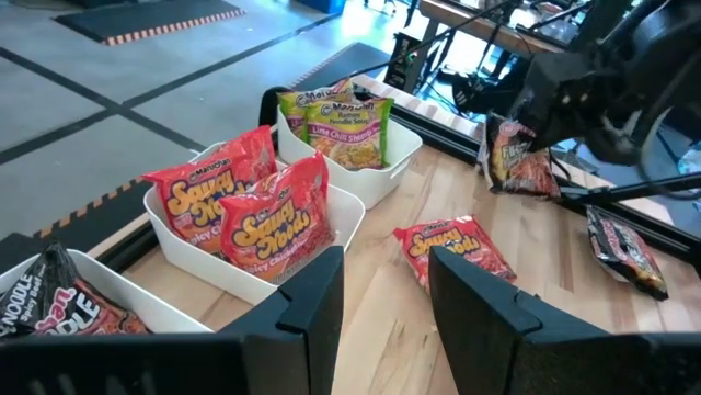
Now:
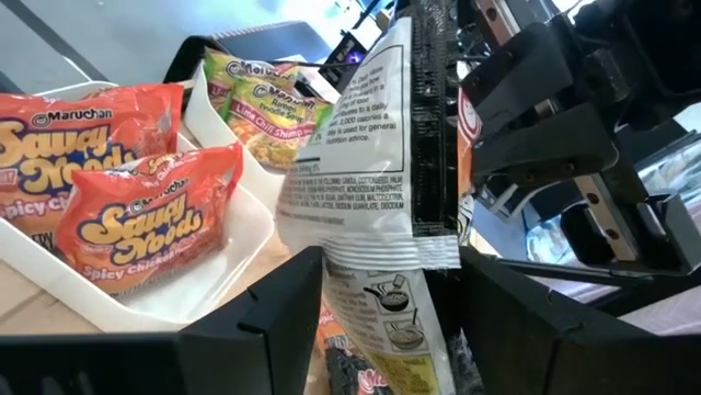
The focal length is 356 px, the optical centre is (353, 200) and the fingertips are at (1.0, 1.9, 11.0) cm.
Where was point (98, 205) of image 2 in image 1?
[238, 218]
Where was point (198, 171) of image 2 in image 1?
[295, 180]
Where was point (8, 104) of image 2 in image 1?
[175, 172]
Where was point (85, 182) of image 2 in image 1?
[227, 205]
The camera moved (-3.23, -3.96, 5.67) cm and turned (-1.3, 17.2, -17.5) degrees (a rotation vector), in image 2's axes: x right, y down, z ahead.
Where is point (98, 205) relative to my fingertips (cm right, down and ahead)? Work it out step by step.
In image 1: (238, 218)
Lens distortion: small
With the camera's turn undone = (238, 218) rotated by (1.3, -17.2, 17.5) degrees = (106, 153)
Shift in y = 153 - 205 = -52 px
Pixels from centre = 153 - 200 = -47 px
Depth = (focal length * move down - pixels from centre * move ahead) / shift = (356 * (-3.96) - (-47) * 5.67) / (-52) = (-1409.76 - (-266.49)) / (-52) = -1143.27 / (-52) = 22.0 cm
Right of the camera ~ -16.1 cm
Down from the camera ~ 0.3 cm
From the fingertips = (right, down, depth) - fingertips = (-16.1, 0.3, 22.0) - (1.0, 1.9, 11.0) = (-17.1, -1.6, 11.0) cm
Would closing now pinch that exact spot? no
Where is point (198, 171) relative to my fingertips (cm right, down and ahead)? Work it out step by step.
In image 1: (295, 180)
Lens distortion: small
With the camera's turn undone = (295, 180) rotated by (1.3, -17.2, 17.5) degrees = (189, 134)
Shift in y = 134 - 171 = -37 px
Pixels from centre = 134 - 200 = -66 px
Depth = (focal length * move down - pixels from centre * move ahead) / shift = (356 * (-3.96) - (-66) * 5.67) / (-37) = (-1409.76 - (-374.22)) / (-37) = -1035.54 / (-37) = 28.0 cm
Right of the camera = (x - centre x) * depth / focal length = (198 - 353) * 28.0 / 356 = -12.2 cm
Down from the camera = (y - centre y) * depth / focal length = (171 - 200) * 28.0 / 356 = -2.3 cm
From the fingertips = (right, down, depth) - fingertips = (-12.2, -2.3, 28.0) - (1.0, 1.9, 11.0) = (-13.2, -4.2, 17.0) cm
Would closing now pinch that exact spot? no
